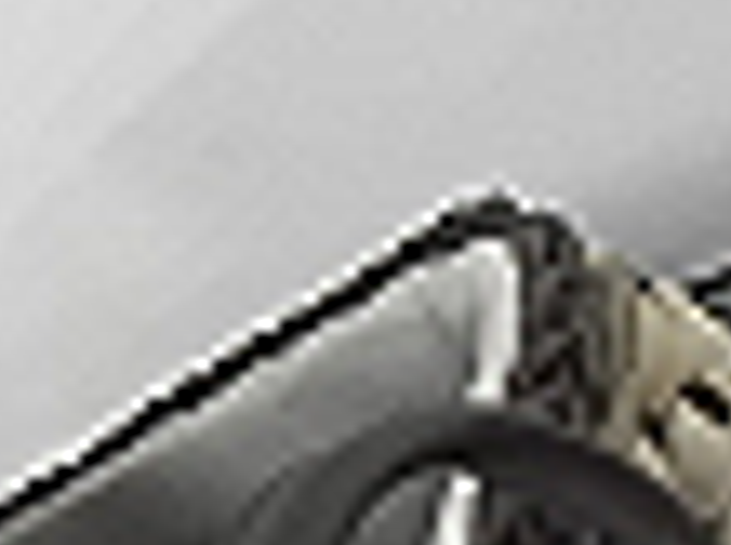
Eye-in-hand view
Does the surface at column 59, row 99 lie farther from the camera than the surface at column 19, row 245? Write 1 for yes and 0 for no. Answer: 0
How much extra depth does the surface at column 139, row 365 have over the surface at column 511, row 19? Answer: 189mm
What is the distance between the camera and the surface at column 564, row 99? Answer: 446mm
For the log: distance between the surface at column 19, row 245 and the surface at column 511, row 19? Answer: 268mm
